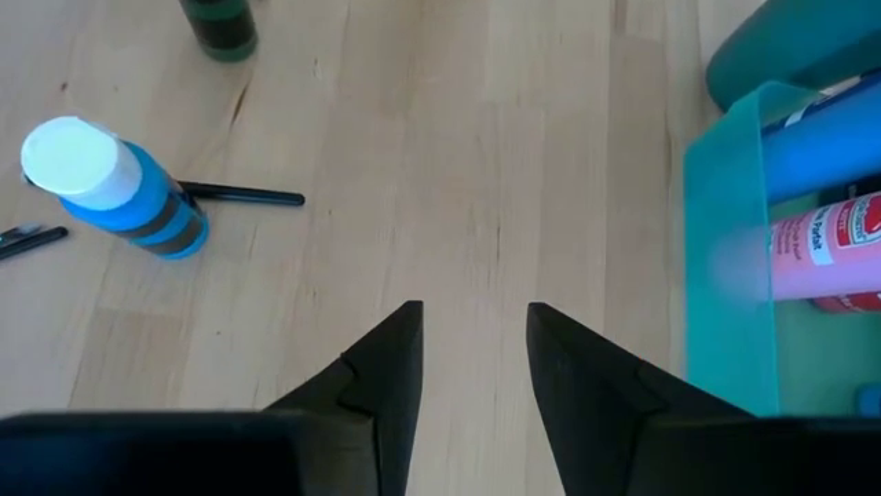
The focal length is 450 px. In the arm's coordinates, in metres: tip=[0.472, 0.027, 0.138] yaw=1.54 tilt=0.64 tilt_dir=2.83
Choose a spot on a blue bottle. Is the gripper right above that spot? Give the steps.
Blue bottle: at (117, 189)
Where the gripper would land: (402, 342)
Offset right in the picture ~ -0.112 m
Offset up in the picture ~ 0.047 m
Picture right, in the arm's axes = (cos(yaw), sin(yaw)) = (cos(1.54), sin(1.54)) = (0.031, 1.000)
Picture up, in the arm's axes = (-sin(yaw), cos(yaw)) = (-1.000, 0.031)
Move = offset right * picture right + offset up * picture up = -0.112 * (0.031, 1.000) + 0.047 * (-1.000, 0.031) = (-0.050, -0.111) m
New position = tip + move = (0.472, 0.027) + (-0.050, -0.111) = (0.422, -0.084) m
Length of the move = sqrt((-0.050)**2 + (-0.111)**2) = 0.122 m
Lined up (within 0.02 m)? 0.122 >= 0.02, so no
